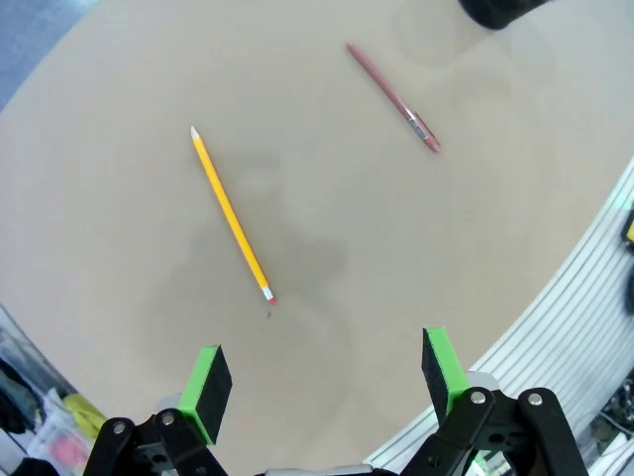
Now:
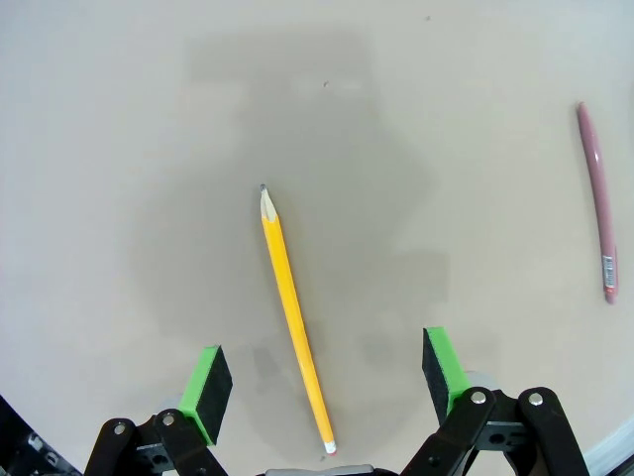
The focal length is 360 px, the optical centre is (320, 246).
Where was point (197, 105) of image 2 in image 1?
[157, 100]
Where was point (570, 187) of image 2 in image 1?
[359, 88]
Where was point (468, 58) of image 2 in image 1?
[275, 46]
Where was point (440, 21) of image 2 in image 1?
[258, 34]
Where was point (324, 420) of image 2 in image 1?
[256, 267]
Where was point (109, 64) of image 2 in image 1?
[113, 91]
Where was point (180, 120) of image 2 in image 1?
[150, 108]
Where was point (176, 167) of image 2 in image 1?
[151, 130]
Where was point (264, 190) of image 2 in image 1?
[193, 128]
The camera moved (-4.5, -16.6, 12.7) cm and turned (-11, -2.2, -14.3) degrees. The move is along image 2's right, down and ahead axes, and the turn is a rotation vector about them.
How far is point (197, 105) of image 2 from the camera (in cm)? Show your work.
Same point in image 1: (157, 100)
Lens distortion: too large to triangulate
Depth by eye: about 14.5 cm
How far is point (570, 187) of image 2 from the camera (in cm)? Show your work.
Same point in image 1: (359, 88)
Lens distortion: too large to triangulate
Depth by eye: about 16.6 cm
